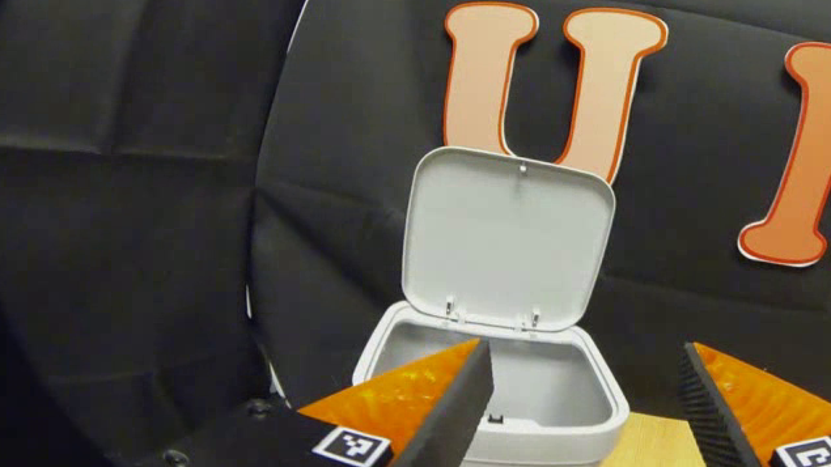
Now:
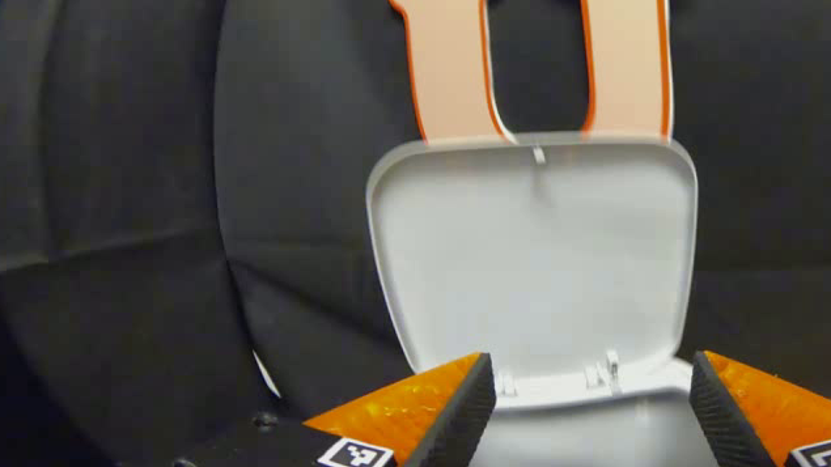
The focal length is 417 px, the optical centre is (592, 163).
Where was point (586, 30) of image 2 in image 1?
[577, 90]
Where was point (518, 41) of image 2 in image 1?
[531, 84]
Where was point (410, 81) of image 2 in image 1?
[443, 93]
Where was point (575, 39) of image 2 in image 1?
[570, 94]
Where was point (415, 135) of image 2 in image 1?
[438, 135]
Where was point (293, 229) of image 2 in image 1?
[319, 183]
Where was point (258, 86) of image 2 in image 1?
[318, 64]
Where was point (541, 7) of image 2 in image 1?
[552, 64]
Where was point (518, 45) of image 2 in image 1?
[530, 88]
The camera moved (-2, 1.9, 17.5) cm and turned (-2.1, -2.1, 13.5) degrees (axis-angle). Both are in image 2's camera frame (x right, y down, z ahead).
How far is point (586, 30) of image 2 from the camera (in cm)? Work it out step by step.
Same point in image 1: (577, 90)
Lens distortion: too large to triangulate
Estimated depth ≈ 39.5 cm
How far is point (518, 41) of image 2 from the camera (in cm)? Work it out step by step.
Same point in image 1: (531, 84)
Lens distortion: too large to triangulate
Estimated depth ≈ 43.4 cm
